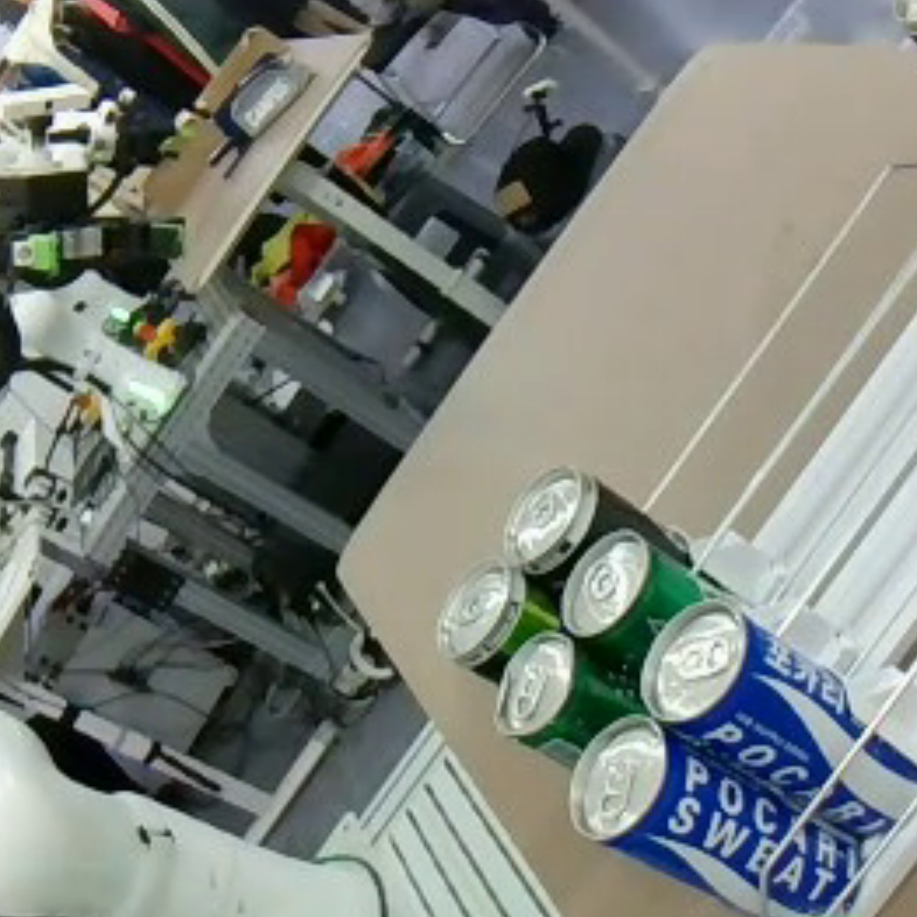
the blue Pocari Sweat can seen at (733, 691) how wide
Roughly is fine. Answer: 5 centimeters
Give me the depth of the blue Pocari Sweat can seen at (733, 691). Roughly is fine. Answer: 47 centimeters
What's the distance to the green can seen at (631, 589) from the camera position? Roughly is fine. Answer: 54 centimeters
